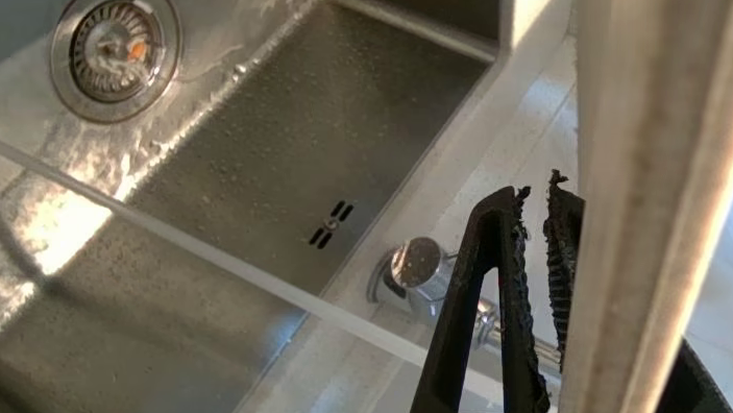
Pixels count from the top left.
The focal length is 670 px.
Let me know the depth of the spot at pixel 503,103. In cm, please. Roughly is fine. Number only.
64
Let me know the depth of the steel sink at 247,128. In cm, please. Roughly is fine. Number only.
59
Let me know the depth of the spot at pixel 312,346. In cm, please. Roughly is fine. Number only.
52
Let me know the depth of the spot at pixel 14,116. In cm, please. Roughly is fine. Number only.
47
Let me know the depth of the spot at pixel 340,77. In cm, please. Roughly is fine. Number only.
61
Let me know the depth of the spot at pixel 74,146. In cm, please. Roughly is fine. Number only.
52
